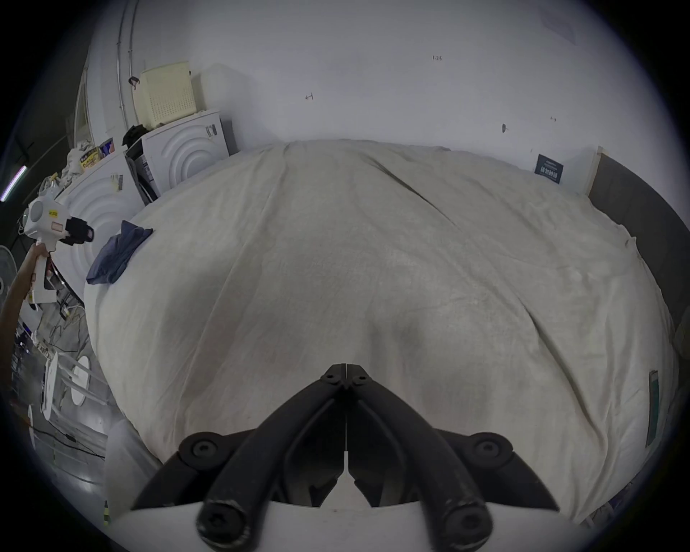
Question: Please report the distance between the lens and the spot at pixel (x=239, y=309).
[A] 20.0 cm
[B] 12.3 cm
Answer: [A]

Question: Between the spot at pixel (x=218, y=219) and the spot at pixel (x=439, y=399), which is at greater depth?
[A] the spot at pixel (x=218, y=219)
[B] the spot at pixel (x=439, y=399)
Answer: [A]

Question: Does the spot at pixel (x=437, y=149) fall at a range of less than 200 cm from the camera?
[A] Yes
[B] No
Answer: [A]

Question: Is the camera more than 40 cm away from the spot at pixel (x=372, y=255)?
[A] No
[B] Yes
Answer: [A]

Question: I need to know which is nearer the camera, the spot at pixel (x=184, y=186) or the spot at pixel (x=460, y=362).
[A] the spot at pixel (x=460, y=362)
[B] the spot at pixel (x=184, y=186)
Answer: [A]

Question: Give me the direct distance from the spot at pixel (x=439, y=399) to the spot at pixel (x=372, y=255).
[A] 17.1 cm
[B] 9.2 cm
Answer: [A]

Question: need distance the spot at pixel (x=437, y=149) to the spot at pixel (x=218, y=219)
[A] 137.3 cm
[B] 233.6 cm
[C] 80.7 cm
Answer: [C]

